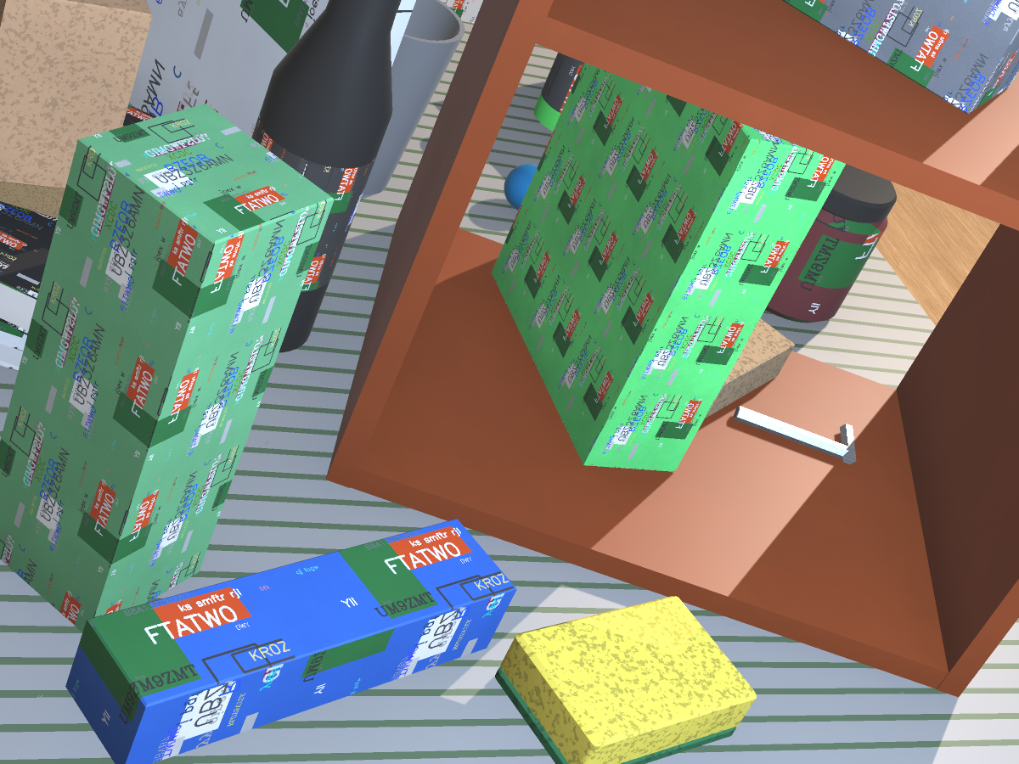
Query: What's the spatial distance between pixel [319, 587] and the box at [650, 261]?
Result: 24.6 centimetres
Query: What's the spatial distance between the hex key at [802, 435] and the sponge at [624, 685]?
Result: 27.6 centimetres
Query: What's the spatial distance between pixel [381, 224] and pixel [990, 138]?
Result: 39.1 centimetres
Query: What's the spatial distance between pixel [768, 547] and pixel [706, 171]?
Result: 20.5 centimetres
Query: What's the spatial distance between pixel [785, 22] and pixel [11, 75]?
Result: 34.5 centimetres
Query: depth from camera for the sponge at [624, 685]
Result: 74.5 centimetres
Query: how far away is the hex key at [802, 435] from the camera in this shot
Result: 97.5 centimetres
